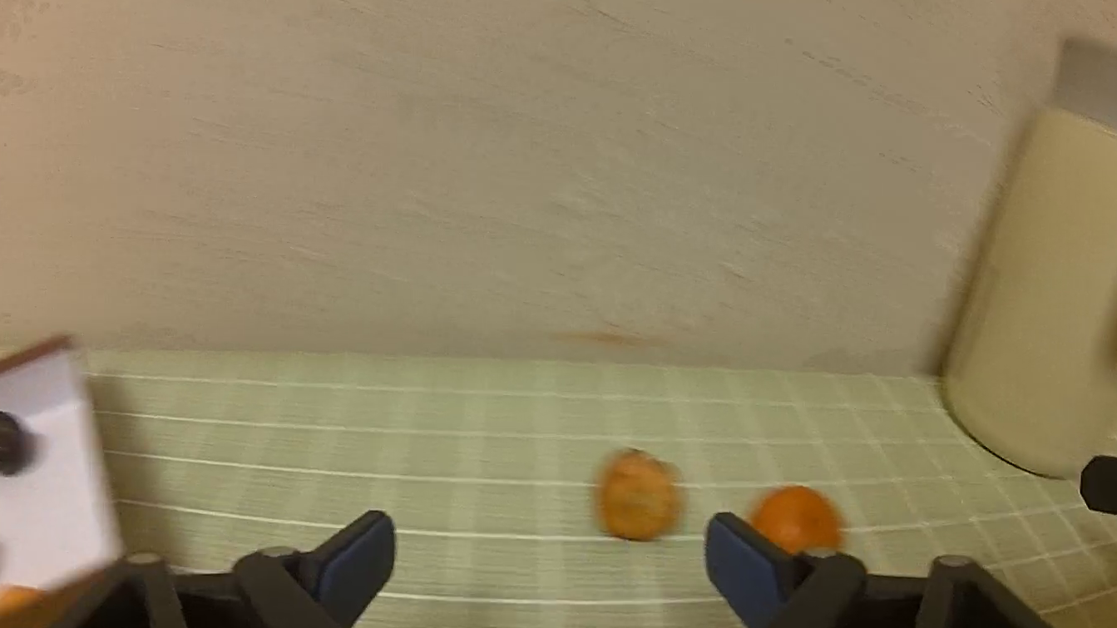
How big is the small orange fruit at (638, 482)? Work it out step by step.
True size ≈ 3.8 cm
Edges: (638, 450), (638, 540)
Apparent size = 540 - 450 = 90 px
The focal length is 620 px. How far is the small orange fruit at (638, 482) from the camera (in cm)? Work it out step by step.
Depth = focal length · true size / apparent size = 620 · 3.8 / 90 = 26.2 cm
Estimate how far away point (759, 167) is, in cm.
35.0
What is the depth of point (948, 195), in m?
0.356
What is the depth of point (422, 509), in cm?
27.0
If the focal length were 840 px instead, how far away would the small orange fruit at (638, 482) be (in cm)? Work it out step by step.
Depth = focal length · true size / apparent size = 840 · 3.8 / 90 = 35.5 cm
